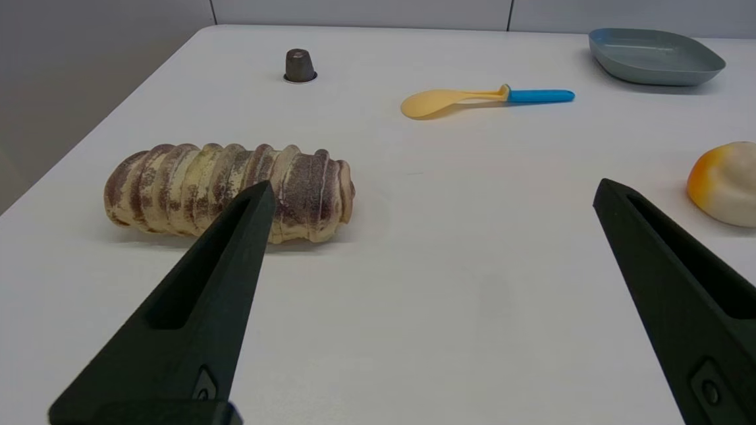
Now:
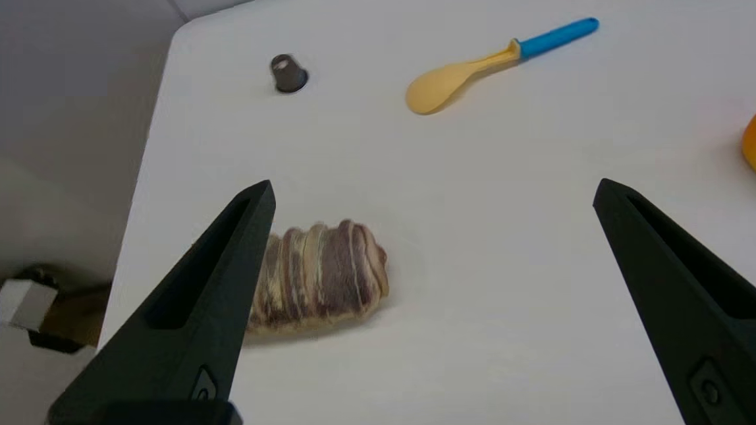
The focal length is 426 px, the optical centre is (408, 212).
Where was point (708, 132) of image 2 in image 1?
[659, 177]
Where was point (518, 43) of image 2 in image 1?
[508, 89]
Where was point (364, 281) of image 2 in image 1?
[330, 196]
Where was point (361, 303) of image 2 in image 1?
[320, 216]
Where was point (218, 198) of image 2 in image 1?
[195, 135]
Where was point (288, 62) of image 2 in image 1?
[303, 55]
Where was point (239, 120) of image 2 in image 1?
[239, 90]
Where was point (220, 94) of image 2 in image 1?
[228, 71]
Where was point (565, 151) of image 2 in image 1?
[536, 165]
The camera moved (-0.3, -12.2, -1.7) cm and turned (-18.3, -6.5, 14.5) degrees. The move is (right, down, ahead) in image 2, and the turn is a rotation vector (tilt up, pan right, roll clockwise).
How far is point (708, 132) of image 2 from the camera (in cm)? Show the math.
Same point in image 1: (659, 177)
Lens distortion: small
Without the rotation = (659, 177) rotated by (18.3, 6.5, -14.5) degrees = (724, -62)
Shift in y = -62 - 132 = -194 px
Pixels from centre = -62 - 212 = -274 px
Depth = (focal length · move down - pixels from centre · move ahead) / shift = (426 · (-12.2) - (-274) · (-1.7)) / (-194) = (-5197.2 - 465.8) / (-194) = -5663 / (-194) = 29.2 cm
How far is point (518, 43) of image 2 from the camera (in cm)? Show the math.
Same point in image 1: (508, 89)
Lens distortion: small
Without the rotation = (508, 89) rotated by (18.3, 6.5, -14.5) degrees = (522, -121)
Shift in y = -121 - 43 = -164 px
Pixels from centre = -121 - 212 = -333 px
Depth = (focal length · move down - pixels from centre · move ahead) / shift = (426 · (-12.2) - (-333) · (-1.7)) / (-164) = (-5197.2 - 566.1) / (-164) = -5763.3 / (-164) = 35.1 cm
